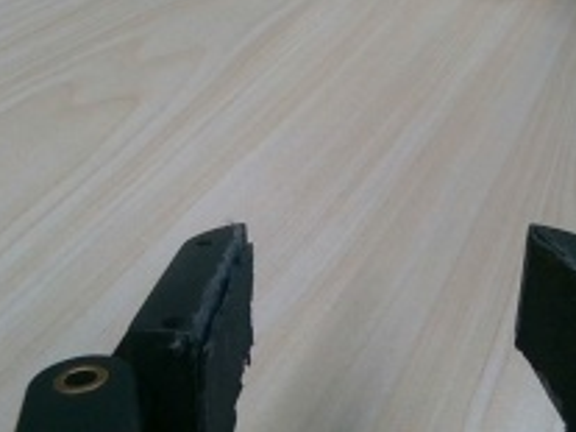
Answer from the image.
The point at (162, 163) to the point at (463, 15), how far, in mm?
189
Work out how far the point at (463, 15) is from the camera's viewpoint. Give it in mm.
312
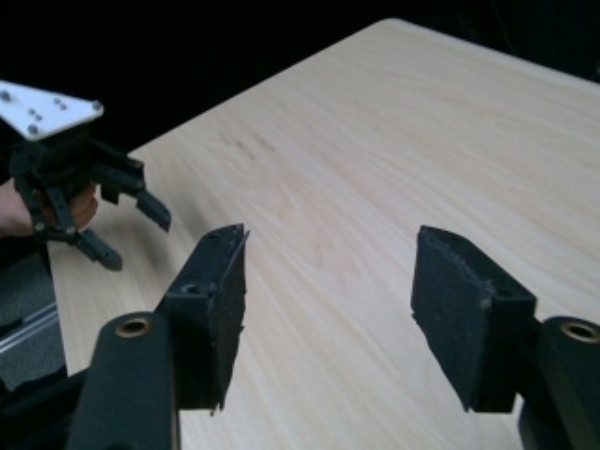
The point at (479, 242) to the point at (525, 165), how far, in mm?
104
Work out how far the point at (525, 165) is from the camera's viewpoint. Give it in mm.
388
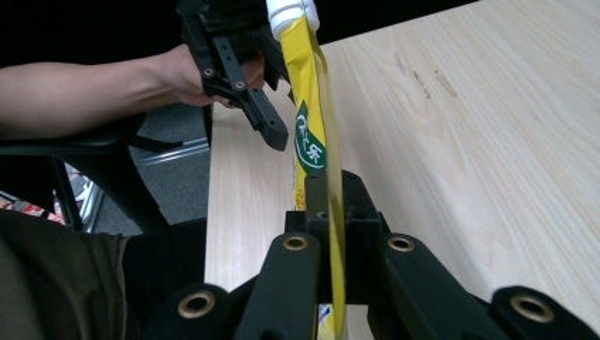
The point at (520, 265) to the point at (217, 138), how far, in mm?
331
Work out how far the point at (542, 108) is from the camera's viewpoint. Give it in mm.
304
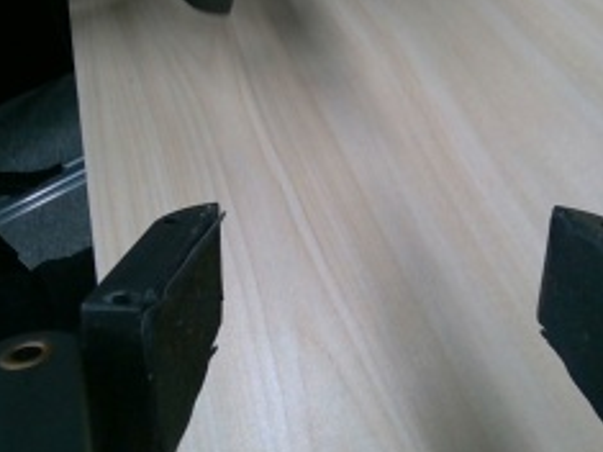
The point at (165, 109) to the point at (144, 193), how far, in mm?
46
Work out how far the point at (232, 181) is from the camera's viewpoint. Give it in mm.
220
